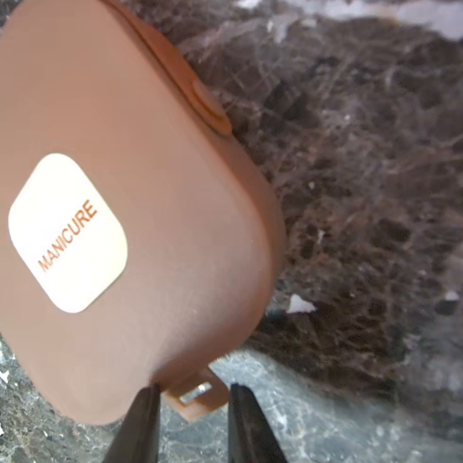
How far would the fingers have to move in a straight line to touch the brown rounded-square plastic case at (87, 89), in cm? 8.8
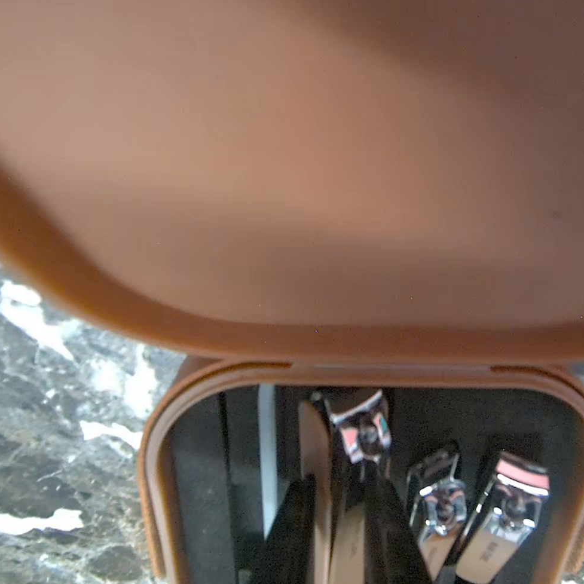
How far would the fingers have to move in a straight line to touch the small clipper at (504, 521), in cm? 4.0
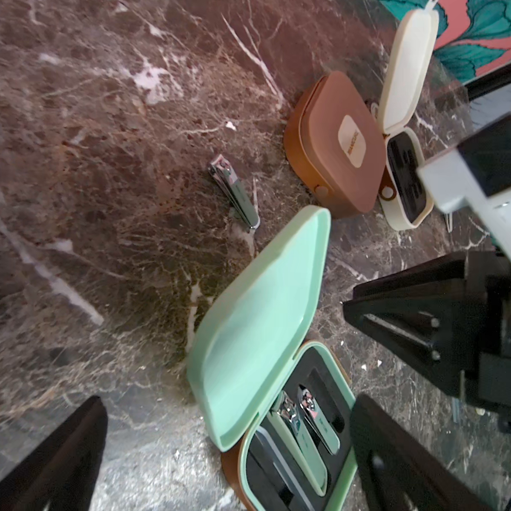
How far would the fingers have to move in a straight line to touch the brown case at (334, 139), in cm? 22.7
